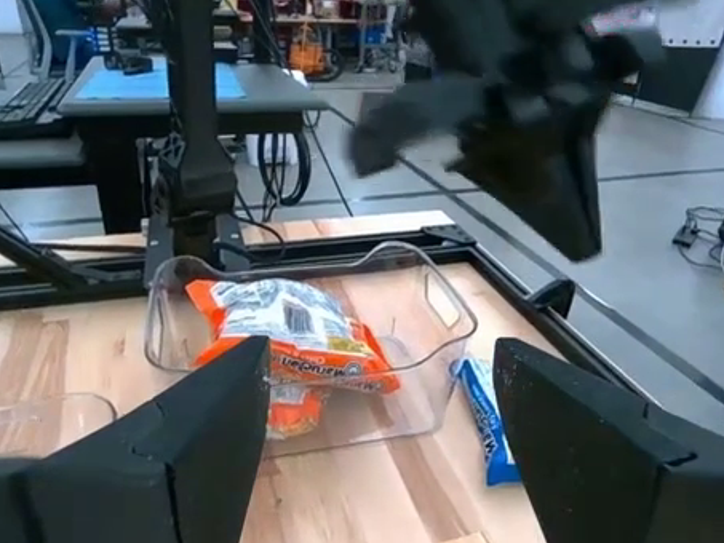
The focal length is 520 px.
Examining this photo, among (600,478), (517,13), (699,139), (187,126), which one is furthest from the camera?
(699,139)

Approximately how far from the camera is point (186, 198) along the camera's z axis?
57.2 centimetres

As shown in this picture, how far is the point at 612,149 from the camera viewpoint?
16.550 feet

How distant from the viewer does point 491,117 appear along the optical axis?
237 mm

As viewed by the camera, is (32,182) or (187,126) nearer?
(187,126)

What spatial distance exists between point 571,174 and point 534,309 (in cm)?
39.8

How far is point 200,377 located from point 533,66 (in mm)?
207

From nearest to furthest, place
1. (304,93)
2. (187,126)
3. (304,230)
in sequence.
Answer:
(187,126) < (304,230) < (304,93)

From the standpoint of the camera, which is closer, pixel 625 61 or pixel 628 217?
pixel 625 61

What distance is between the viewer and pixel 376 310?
0.602 metres

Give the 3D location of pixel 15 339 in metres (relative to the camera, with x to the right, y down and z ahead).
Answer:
(-0.368, 0.072, 0.532)

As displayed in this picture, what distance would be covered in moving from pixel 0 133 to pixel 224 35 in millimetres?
681

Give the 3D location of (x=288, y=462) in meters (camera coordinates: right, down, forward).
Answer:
(-0.060, 0.155, 0.420)

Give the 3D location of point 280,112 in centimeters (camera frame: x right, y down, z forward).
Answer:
(-16.2, -31.5, 102.6)

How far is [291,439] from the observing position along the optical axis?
1.441 ft

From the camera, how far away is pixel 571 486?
79mm

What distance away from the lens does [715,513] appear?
5.4 centimetres

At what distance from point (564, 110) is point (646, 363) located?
2271mm

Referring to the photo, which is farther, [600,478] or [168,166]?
[168,166]

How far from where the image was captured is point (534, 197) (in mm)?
258

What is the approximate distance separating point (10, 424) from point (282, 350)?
25.6 cm

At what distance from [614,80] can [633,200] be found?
4113 millimetres

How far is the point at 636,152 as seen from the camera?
5041 mm
